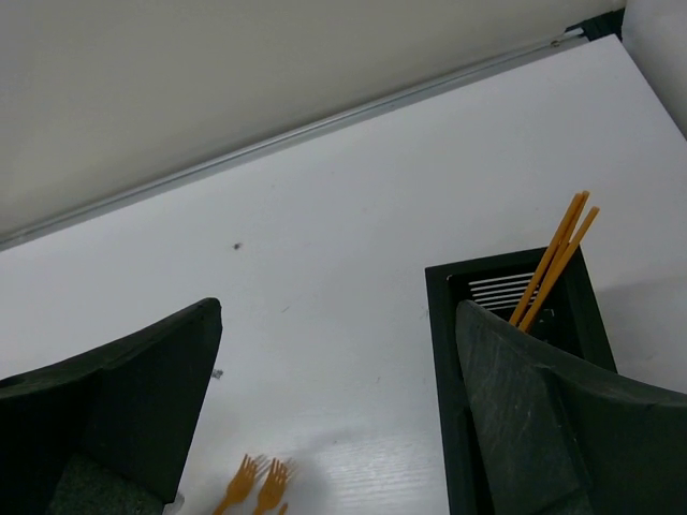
Would an arrow drawn from the gripper pointing toward the thin orange utensil at (573, 208) aim to the left or right?

right

If the image is revealed gradually from the bottom up, which of the fork at (239, 487) or the thin orange utensil at (573, 208) appears first?

the fork

If the thin orange utensil at (573, 208) and the fork at (239, 487) were slid sideways until both sat on one line of sight from the camera, which would block the view of the other, the thin orange utensil at (573, 208) or the fork at (239, 487)?

the thin orange utensil

Tracing a straight line with your finger from the fork at (239, 487) toward the thin orange utensil at (573, 208), do you move right or left?

right

A hand reaching in from which edge of the photo is less likely to knock the fork at (239, 487), left or right?

right

